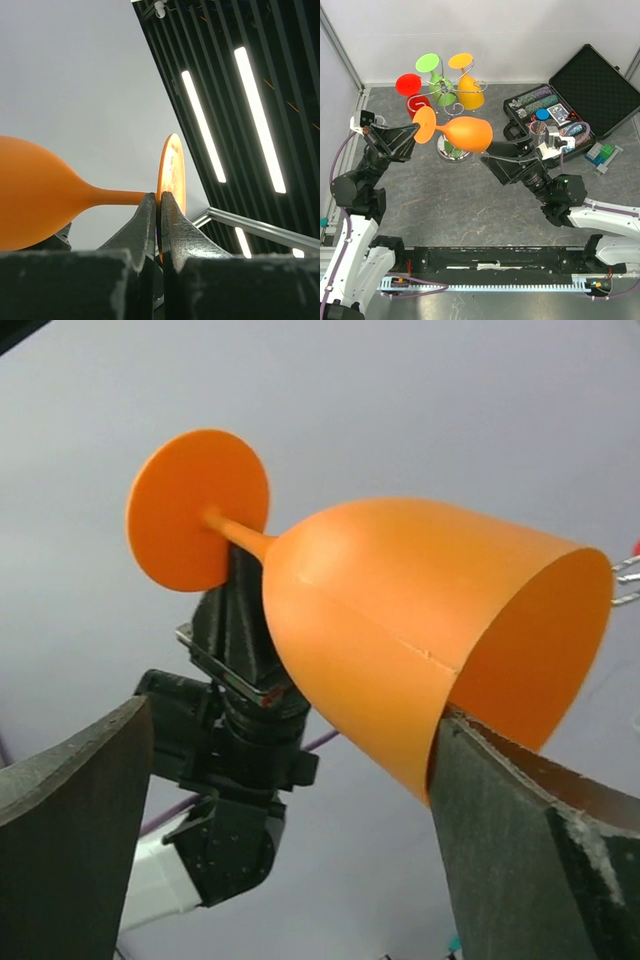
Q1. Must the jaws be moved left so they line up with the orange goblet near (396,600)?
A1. No.

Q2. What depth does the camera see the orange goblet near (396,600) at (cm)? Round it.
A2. 14 cm.

